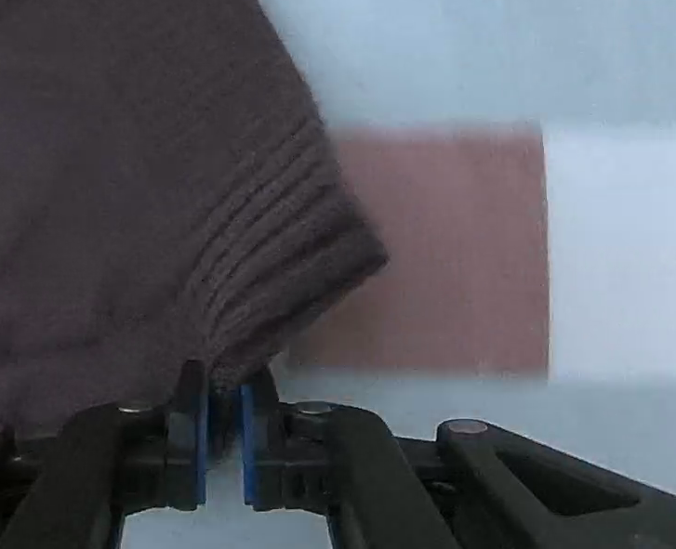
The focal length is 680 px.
Range to pixel x=522, y=241? No need to be exact. Spell it out. Eighteen centimetres.
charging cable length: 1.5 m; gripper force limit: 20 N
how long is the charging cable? The charging cable is 1.5 m long.
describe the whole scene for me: A black gripper with blue-lined fingertips is at the bottom of the view, with the edge of a dark brownish-grey knitted fabric at its jaws. The fabric has a ribbed border and covers the left side. Under it is a surface with pale and reddish-pink blocks of colour.
Any idea how far the checked bedspread at x=653, y=24 is from pixel x=280, y=440? No need to be exact. Spell it out. Seventeen centimetres.
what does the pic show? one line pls A close-up of a dark ribbed-edge fabric at the fingers of a black gripper, over a surface with pale and reddish blocks.
